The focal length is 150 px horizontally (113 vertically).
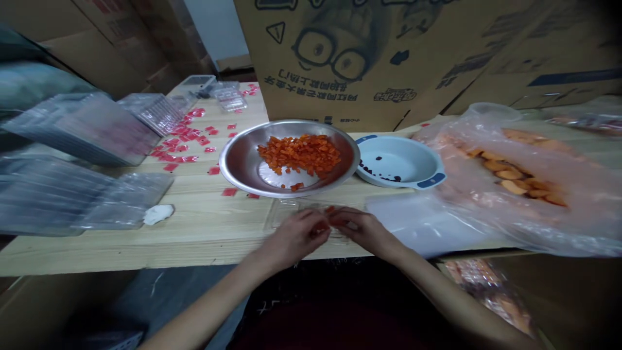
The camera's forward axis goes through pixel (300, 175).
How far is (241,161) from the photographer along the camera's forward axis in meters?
0.421

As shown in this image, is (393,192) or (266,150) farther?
(266,150)

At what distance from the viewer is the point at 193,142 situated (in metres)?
0.607

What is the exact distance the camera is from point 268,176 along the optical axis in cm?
48.1

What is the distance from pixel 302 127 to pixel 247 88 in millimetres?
684

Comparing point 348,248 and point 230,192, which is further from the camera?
point 230,192

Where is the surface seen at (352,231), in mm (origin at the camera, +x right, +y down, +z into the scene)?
(101, 143, 298)

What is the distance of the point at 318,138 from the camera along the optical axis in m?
0.499

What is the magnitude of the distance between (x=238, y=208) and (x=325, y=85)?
1.680 feet

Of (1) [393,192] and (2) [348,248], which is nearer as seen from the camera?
(2) [348,248]

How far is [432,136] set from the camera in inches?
17.19

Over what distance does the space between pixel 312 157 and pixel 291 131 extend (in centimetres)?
13.8

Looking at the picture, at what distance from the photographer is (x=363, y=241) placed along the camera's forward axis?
274mm

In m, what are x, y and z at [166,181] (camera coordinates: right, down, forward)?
(-0.403, 0.023, 0.462)

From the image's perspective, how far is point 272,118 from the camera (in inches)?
21.14

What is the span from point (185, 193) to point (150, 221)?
0.373 ft

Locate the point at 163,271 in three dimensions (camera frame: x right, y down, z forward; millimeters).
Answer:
(-814, 752, 912)

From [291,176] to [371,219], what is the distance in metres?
0.275

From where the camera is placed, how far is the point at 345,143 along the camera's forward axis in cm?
44.3

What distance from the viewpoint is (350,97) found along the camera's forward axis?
45.9cm

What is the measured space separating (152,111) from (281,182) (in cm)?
62.6
